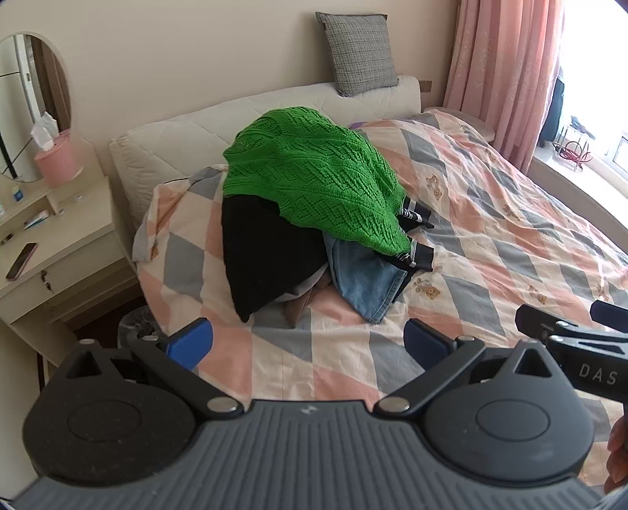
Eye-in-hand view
Q1. What distance separates the spot at column 145, row 417 from the camera, in centimeters?
A1. approx. 5.1 centimeters

Q2. In this picture, how far from the camera is the spot at column 504, row 39, in centimeters?
A2. approx. 112.0 centimeters

Q3. Give the depth of the spot at column 506, row 248 relative to the camera. (in centimeters)
A3. approx. 78.2 centimeters

Q4. From where the camera stands, is the spot at column 524, row 361 or the spot at column 448, row 18 closer?
A4. the spot at column 524, row 361

Q5. From where this photo was taken, how far away is the spot at column 349, row 88, in centimeters?
A5. approx. 113.4 centimeters

Q6. From where this photo was taken, how far away is the spot at column 66, row 185, in centimeters?
A6. approx. 75.6 centimeters

